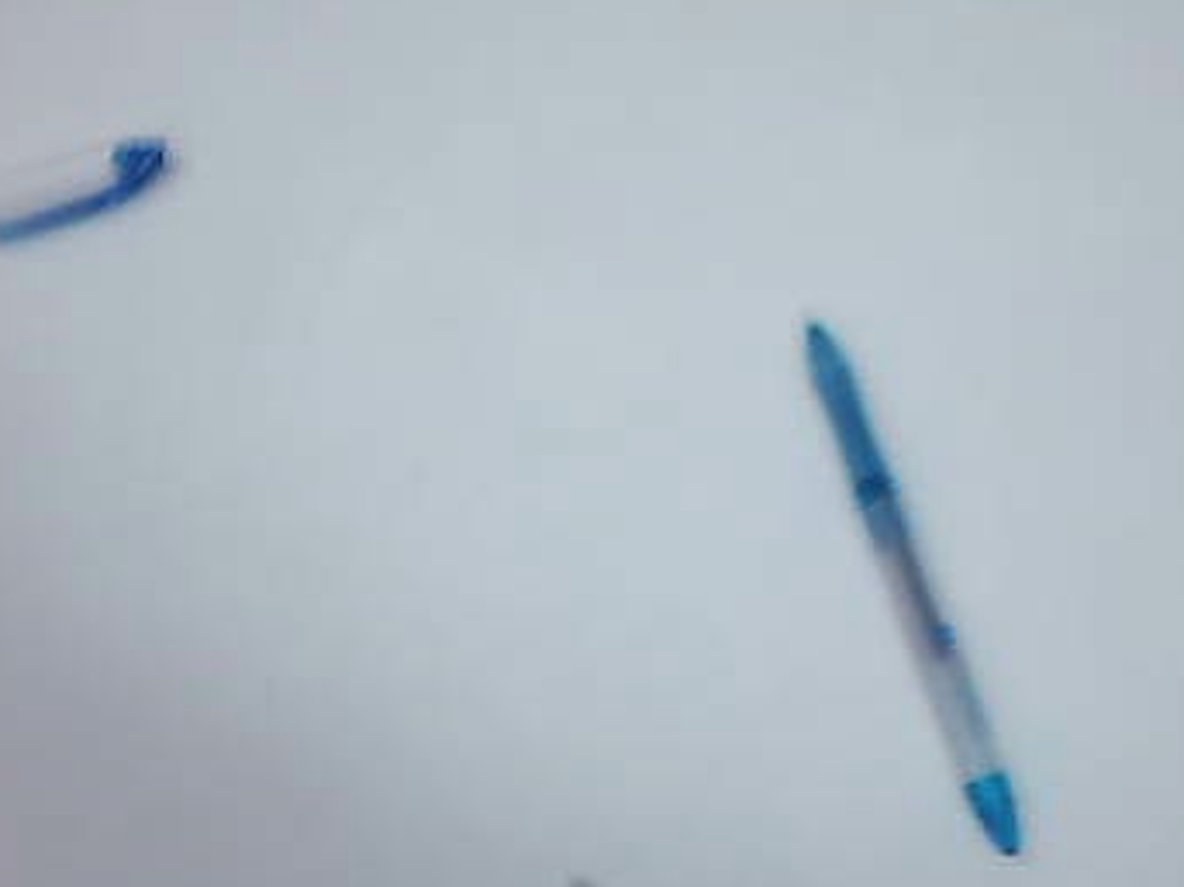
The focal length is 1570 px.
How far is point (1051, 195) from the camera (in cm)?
40.5
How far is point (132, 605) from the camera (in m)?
0.39
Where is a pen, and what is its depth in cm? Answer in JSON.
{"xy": [906, 581], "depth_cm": 37.3}
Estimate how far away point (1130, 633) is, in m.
0.36
